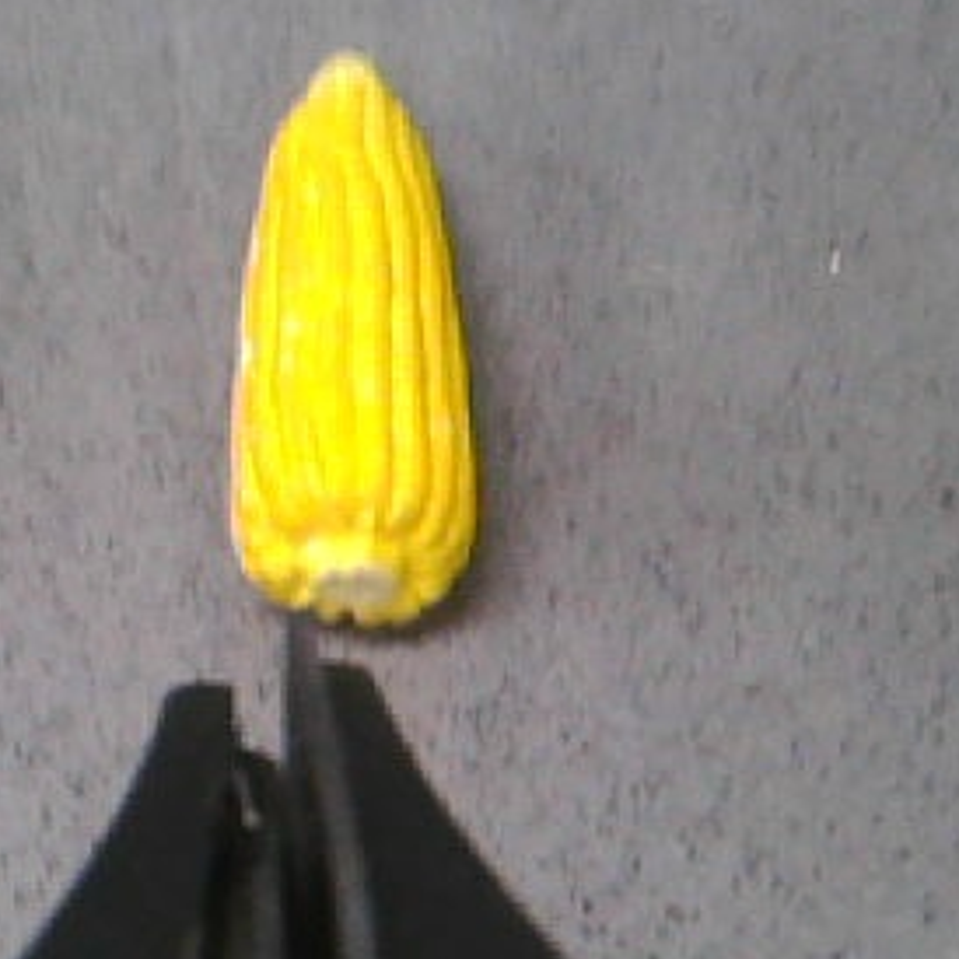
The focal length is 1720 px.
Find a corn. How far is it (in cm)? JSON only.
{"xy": [348, 411], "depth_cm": 35.2}
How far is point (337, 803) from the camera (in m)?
0.093
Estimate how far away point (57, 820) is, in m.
0.337
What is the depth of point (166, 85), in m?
0.515
